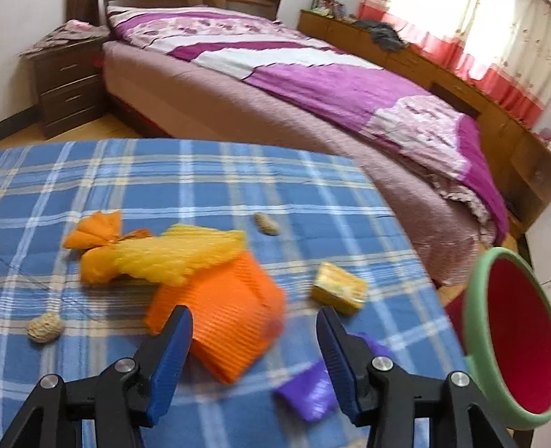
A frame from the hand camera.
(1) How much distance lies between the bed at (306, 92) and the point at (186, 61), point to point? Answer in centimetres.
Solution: Close to 52.9 centimetres.
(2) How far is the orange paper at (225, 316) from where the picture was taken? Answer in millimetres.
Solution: Approximately 141 millimetres.
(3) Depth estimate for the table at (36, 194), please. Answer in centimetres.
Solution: I'd estimate 19.8 centimetres.
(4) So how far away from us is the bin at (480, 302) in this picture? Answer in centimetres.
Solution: The depth is 21.9 centimetres.
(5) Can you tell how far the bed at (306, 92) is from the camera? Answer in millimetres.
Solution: 758 millimetres, roughly.
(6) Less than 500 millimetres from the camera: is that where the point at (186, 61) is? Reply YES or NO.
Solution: NO
